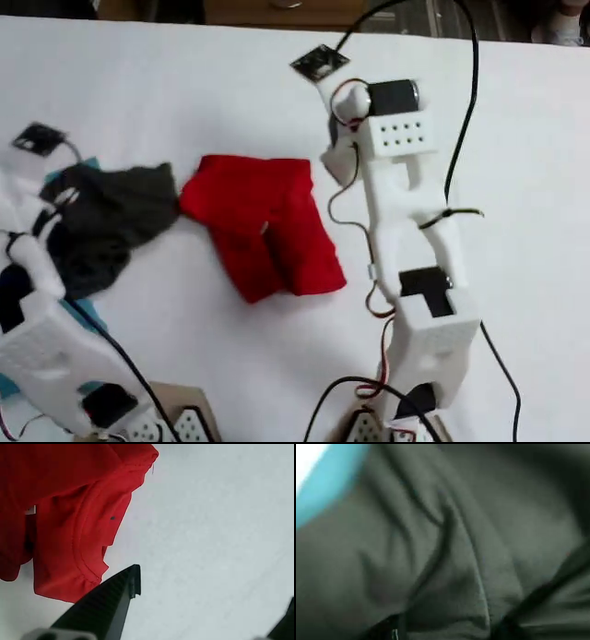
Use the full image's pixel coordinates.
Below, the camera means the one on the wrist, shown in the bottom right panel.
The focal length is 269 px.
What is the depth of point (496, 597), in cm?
11.7
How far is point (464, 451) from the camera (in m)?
0.103
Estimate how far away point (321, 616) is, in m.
0.132
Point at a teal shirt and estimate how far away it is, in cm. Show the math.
Pixel: (324, 490)
Opposite edges: (306, 479), (336, 498)
Apparent span = √((336 − 306)² + (498 − 479)²) = 36 px
Physical span ≈ 1.4 cm
Distance from the camera = focal length × physical span ÷ apparent span = 269 × 1.4 ÷ 36 = 10.5 cm
